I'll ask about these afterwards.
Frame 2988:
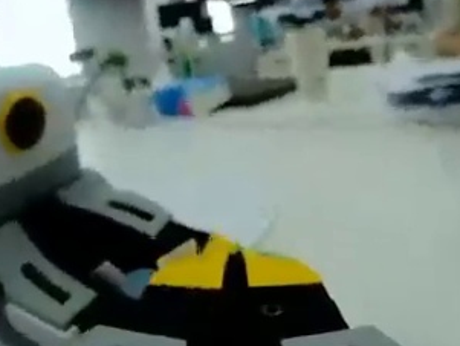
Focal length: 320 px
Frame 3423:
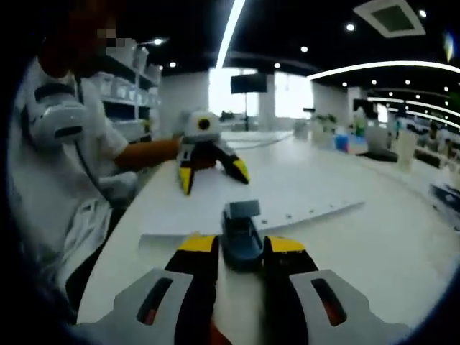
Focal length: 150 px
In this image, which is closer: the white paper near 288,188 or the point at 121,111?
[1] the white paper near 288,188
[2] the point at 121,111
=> 1
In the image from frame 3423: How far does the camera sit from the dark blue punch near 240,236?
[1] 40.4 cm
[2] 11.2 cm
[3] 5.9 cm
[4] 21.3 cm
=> 2
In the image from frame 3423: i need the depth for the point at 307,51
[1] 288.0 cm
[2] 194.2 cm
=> 1
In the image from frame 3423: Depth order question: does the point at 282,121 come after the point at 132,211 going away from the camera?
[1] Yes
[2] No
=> 1
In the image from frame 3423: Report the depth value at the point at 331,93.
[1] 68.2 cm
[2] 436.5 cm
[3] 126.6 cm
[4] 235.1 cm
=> 2
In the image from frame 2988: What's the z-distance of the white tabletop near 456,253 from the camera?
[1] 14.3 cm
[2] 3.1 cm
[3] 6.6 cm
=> 1
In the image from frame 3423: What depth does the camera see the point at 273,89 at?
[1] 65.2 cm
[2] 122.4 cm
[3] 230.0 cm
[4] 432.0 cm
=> 4
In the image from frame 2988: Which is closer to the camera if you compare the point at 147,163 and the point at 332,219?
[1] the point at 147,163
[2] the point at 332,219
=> 2
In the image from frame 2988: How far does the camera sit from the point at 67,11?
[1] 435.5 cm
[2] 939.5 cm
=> 1
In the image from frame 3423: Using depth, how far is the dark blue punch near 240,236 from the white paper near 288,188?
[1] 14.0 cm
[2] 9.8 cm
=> 1
